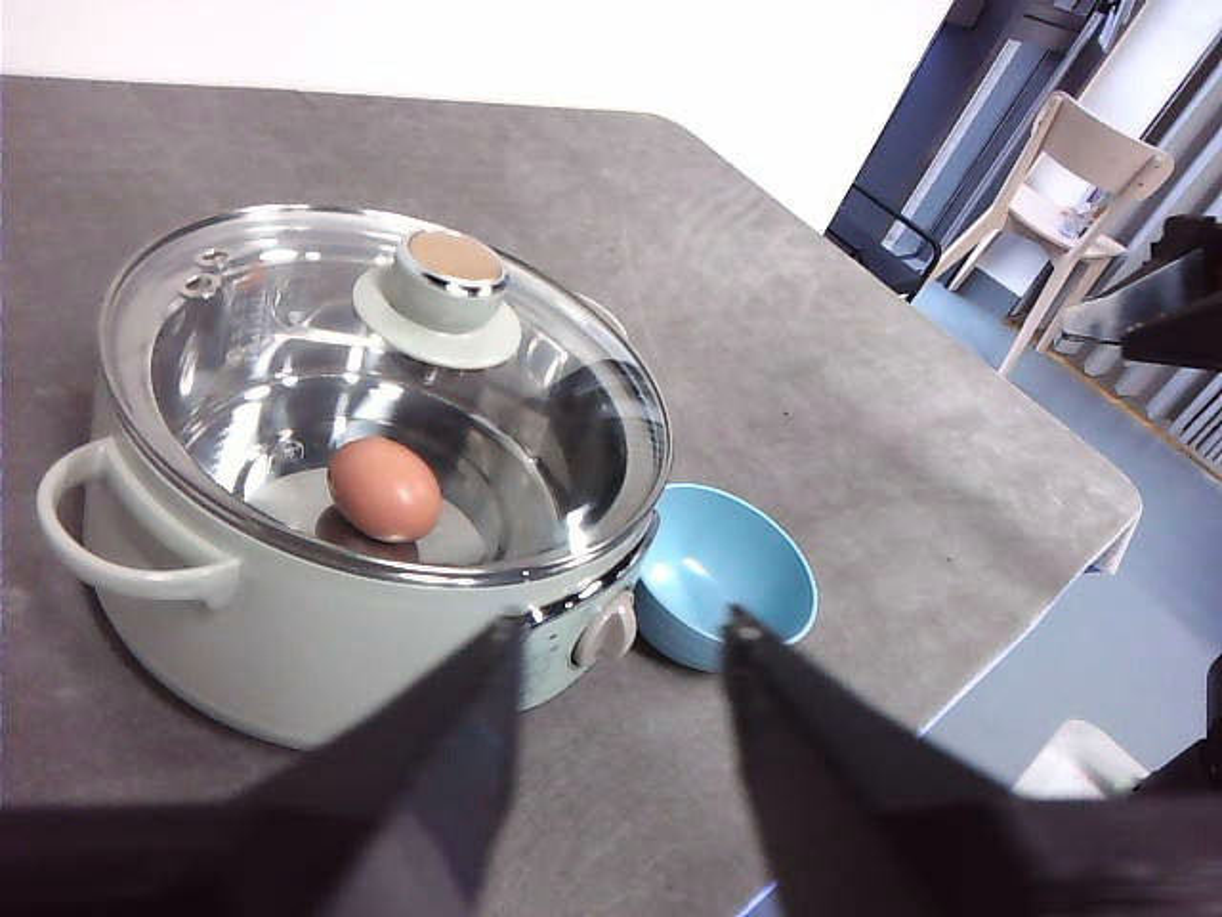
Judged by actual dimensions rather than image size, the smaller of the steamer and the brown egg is the brown egg.
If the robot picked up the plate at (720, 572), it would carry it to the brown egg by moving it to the left in the frame.
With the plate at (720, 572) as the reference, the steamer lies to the left in the picture.
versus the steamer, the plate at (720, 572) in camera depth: farther
